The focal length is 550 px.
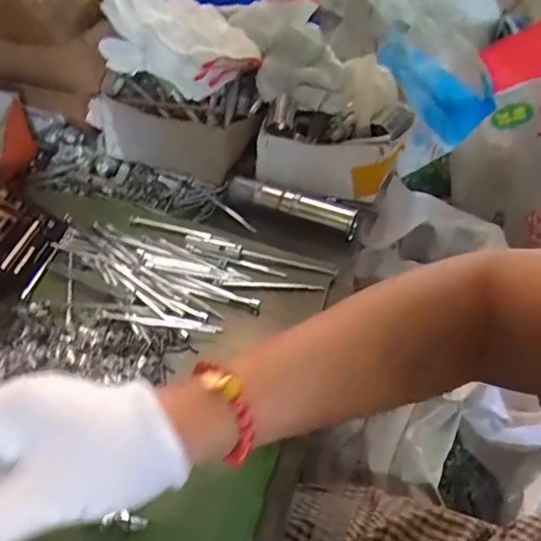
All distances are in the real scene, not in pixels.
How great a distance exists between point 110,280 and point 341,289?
0.187 metres

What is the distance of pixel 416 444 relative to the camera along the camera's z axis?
0.658 meters

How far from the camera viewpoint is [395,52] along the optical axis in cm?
91.1

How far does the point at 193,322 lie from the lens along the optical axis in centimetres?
41.5

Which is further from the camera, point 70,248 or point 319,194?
point 319,194

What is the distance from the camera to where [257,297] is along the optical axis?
43.7 cm

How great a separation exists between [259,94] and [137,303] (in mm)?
252

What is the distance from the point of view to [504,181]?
3.459ft

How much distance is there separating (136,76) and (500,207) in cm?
81.2

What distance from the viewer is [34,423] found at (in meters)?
0.237

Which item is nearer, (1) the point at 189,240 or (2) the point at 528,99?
(1) the point at 189,240

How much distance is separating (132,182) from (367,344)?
29.6cm

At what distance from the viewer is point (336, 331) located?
34.1 centimetres

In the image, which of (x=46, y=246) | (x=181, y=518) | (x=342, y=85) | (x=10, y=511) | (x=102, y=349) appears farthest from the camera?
(x=342, y=85)

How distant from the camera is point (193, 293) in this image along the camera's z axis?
0.435 metres

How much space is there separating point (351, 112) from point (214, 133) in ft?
0.453

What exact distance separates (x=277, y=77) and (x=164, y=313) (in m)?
0.260

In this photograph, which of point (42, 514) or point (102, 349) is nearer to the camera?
point (42, 514)

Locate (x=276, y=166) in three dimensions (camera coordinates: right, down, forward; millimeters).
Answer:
(6, -99, 521)

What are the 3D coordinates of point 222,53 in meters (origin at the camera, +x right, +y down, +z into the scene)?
(-0.044, -0.198, 0.499)

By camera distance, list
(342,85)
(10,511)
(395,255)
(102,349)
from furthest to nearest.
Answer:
(395,255)
(342,85)
(102,349)
(10,511)

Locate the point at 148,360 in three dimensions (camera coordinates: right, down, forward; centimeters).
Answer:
(-8.7, 6.4, 38.7)

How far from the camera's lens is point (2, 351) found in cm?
38.2
